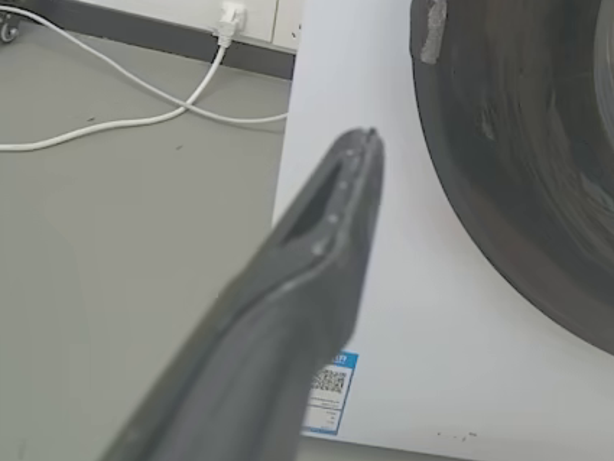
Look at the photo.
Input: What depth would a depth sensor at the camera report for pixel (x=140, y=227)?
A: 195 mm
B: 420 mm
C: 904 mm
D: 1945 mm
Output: C
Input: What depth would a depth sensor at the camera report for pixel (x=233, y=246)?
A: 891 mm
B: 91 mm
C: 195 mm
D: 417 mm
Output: A
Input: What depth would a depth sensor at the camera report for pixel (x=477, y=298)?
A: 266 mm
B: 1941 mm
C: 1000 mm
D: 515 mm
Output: D
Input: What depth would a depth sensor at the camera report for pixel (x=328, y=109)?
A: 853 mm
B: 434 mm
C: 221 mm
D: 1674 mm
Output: B
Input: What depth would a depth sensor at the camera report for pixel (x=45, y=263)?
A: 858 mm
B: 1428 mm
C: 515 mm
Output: A
